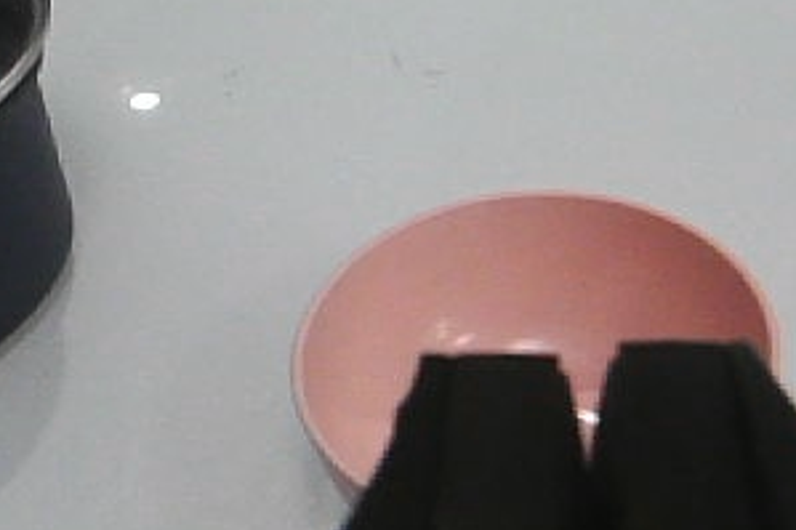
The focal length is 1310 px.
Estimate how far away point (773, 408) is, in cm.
9.6
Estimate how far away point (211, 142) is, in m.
0.555
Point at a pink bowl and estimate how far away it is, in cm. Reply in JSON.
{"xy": [549, 272], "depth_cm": 42.2}
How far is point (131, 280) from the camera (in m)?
0.480
